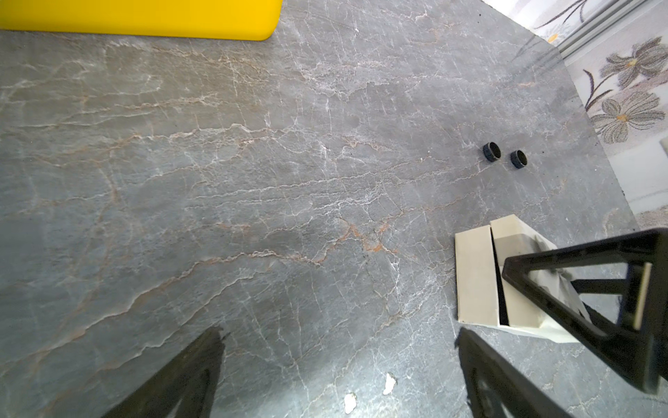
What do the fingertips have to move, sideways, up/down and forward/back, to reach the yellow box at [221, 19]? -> It's 0.078 m left, 0.121 m up and 0.128 m forward.
